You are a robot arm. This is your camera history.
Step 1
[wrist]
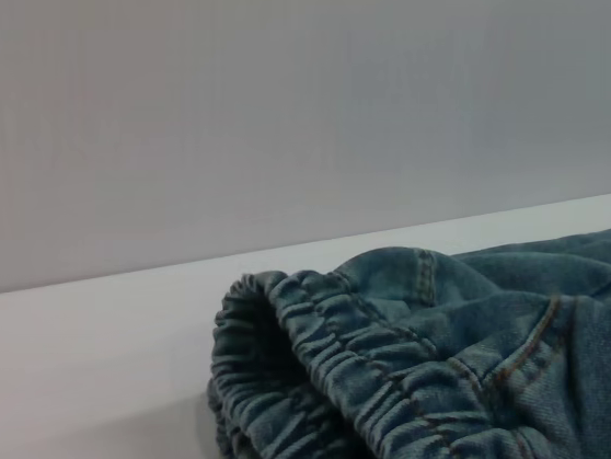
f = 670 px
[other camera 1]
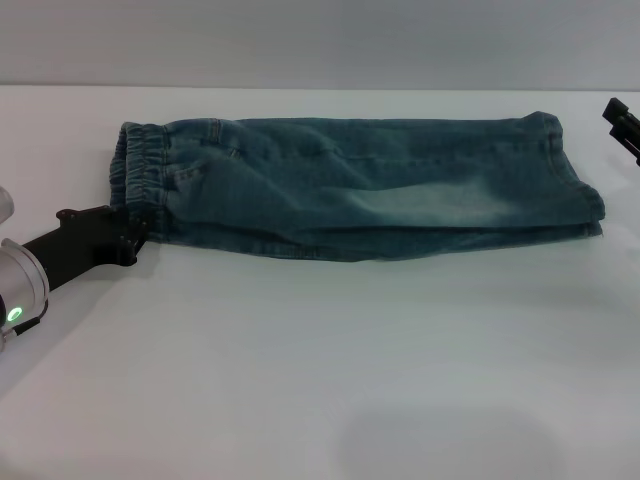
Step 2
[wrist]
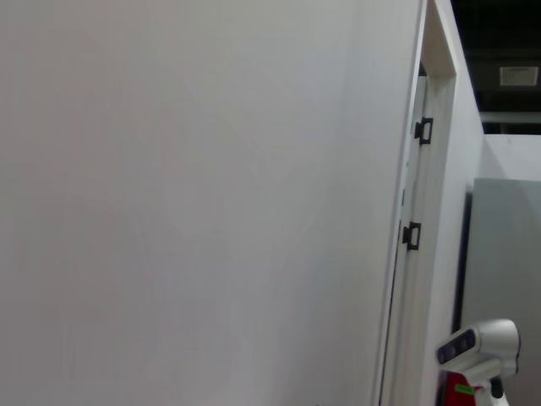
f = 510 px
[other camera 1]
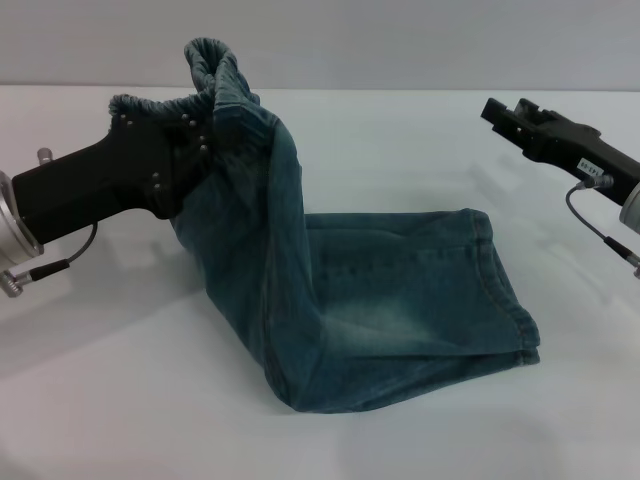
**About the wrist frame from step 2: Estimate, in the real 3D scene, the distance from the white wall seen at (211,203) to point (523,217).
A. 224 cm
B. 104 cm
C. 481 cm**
A. 224 cm

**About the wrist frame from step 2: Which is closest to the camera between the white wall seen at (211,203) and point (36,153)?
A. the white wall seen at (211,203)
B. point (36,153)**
B. point (36,153)

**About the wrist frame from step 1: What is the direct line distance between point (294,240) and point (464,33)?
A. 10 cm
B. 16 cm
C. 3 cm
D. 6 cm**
B. 16 cm

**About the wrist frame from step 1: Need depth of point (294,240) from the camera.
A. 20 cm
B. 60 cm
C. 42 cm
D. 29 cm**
C. 42 cm

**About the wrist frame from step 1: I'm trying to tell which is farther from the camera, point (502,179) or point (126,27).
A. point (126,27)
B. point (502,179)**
B. point (502,179)

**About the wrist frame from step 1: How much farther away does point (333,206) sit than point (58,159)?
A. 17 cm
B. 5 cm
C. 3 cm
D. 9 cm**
D. 9 cm

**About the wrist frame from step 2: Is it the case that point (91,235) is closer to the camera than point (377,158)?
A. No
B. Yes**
B. Yes

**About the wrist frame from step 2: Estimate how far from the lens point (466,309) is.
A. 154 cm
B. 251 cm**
B. 251 cm

